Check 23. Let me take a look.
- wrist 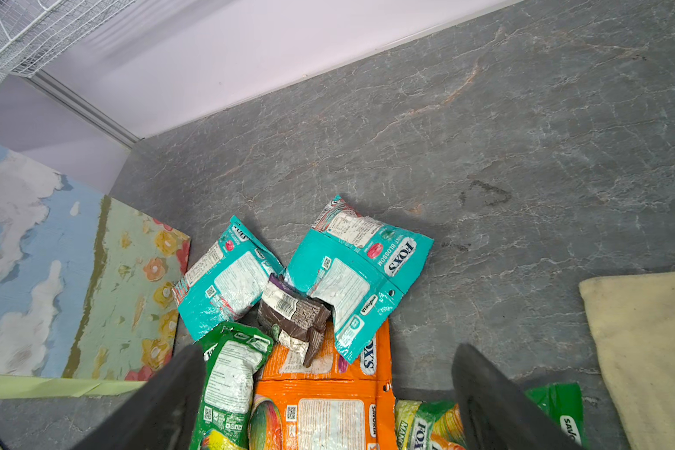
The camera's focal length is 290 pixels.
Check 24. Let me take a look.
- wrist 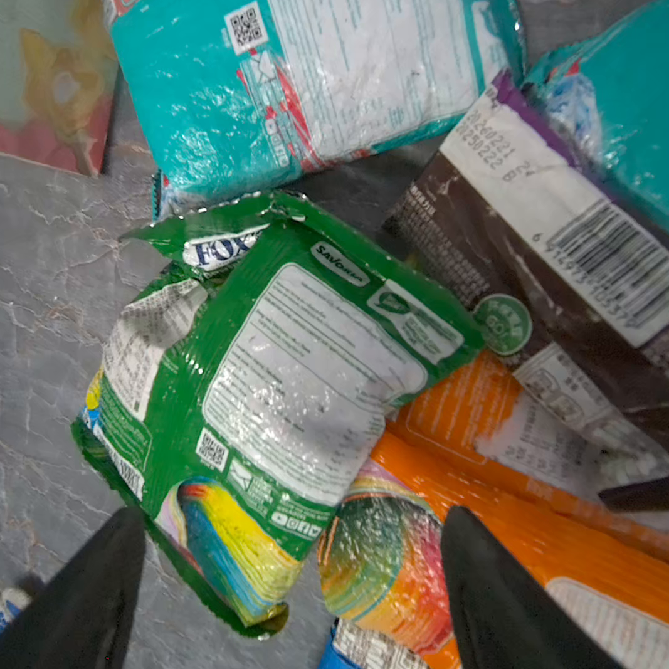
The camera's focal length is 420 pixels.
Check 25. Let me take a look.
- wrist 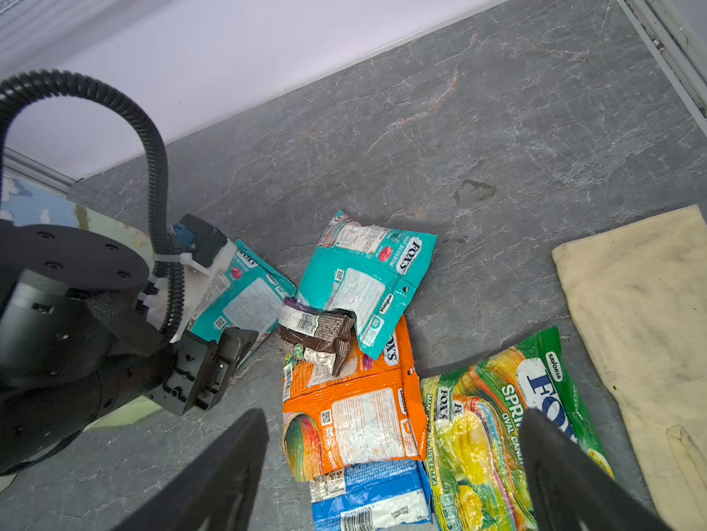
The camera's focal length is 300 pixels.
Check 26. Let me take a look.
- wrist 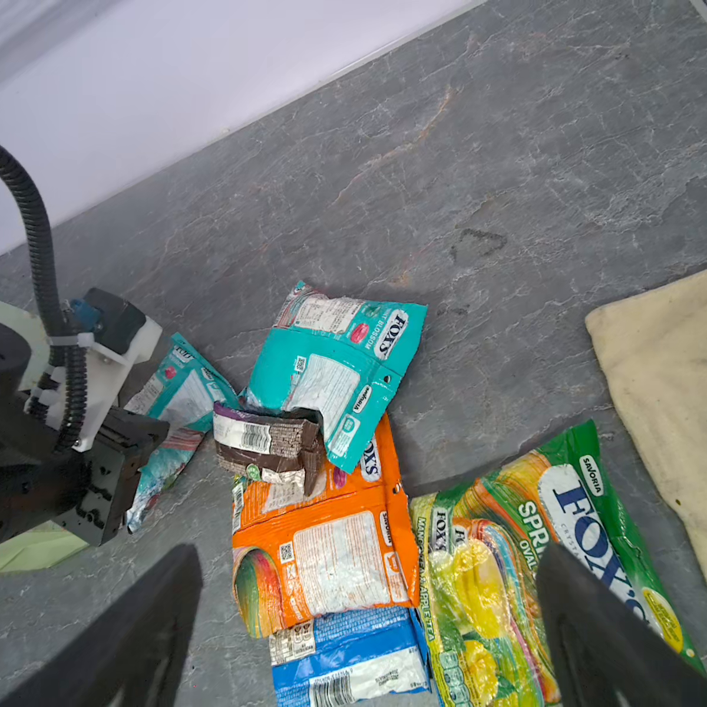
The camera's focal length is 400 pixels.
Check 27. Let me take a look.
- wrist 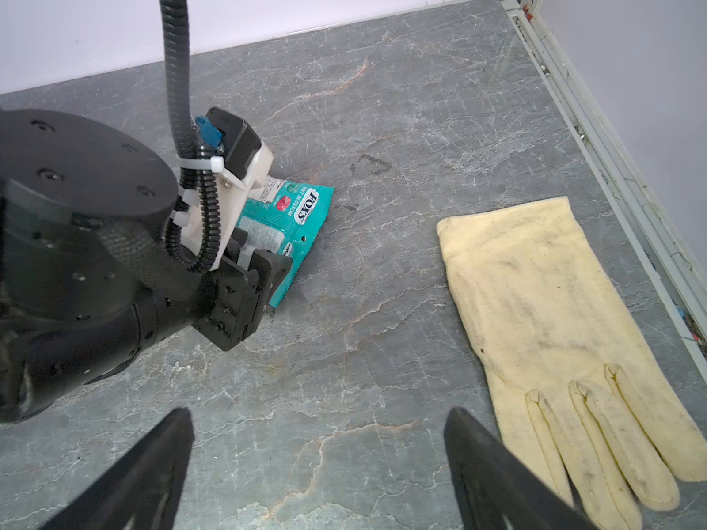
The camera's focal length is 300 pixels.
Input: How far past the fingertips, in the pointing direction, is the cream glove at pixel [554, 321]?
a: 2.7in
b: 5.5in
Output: b
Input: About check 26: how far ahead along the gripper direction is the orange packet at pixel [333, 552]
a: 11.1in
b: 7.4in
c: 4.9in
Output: c
